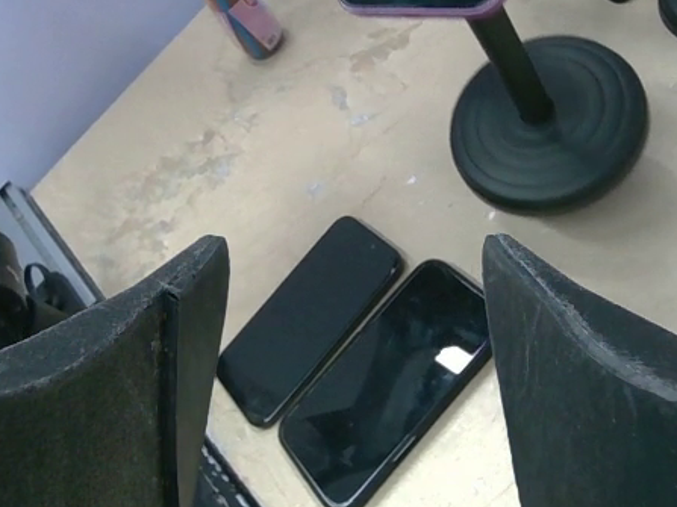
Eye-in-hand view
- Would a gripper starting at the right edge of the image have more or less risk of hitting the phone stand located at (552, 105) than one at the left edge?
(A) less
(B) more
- (B)
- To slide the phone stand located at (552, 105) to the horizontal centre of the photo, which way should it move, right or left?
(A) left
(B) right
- (A)
